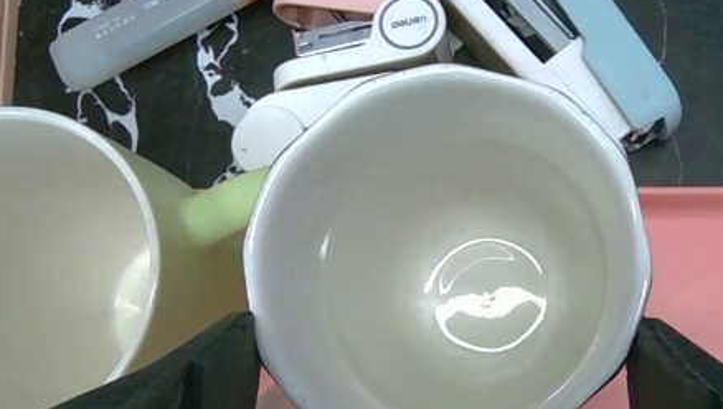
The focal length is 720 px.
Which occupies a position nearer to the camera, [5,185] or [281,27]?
[5,185]

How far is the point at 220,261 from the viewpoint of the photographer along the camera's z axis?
0.629 ft

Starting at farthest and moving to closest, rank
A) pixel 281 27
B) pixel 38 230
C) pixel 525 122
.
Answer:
pixel 281 27
pixel 38 230
pixel 525 122

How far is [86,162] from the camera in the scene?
198 mm

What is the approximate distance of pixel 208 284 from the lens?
0.617 feet

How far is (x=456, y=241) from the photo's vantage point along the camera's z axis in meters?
0.157

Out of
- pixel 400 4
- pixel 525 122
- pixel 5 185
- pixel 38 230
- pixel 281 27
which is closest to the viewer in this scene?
pixel 525 122

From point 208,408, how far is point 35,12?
257 millimetres

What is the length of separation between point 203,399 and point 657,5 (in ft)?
0.749

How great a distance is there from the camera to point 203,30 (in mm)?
302

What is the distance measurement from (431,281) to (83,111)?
20.0 centimetres

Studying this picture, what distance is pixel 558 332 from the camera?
145mm

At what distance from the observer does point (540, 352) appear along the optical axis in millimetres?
146

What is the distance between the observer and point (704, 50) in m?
0.254

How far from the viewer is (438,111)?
0.137 m

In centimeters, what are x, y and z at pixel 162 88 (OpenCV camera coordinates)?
(-7.6, -4.5, 30.1)

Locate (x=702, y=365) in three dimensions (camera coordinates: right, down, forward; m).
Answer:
(0.053, 0.025, 0.103)

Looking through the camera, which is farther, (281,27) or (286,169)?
(281,27)

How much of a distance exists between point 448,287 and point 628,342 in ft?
0.151

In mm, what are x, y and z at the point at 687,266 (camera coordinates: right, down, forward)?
(114, 21, 236)

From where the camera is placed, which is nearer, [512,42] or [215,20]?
[512,42]

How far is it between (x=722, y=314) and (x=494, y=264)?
0.405ft

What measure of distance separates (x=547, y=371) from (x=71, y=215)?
0.157 meters
